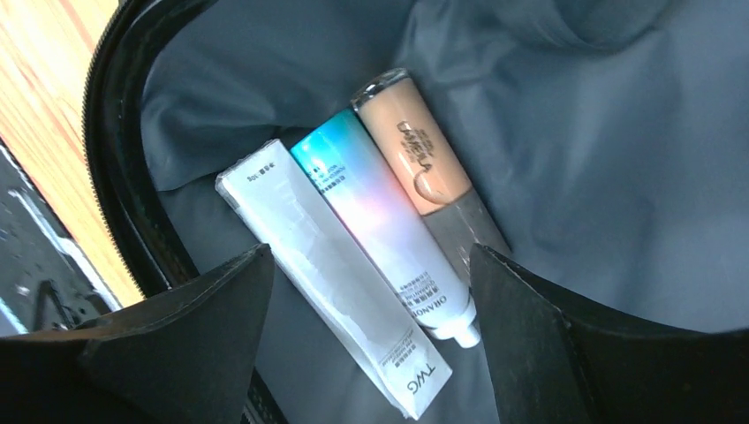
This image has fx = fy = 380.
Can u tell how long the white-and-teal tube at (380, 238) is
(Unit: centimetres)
13.0 centimetres.

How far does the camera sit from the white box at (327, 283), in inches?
7.4 inches.

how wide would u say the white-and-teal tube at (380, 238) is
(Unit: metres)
0.034 metres.

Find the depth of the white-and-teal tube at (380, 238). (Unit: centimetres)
19.7 centimetres.

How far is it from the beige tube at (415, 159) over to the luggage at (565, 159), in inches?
3.0 inches.

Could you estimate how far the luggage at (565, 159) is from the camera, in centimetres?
19.1 centimetres.

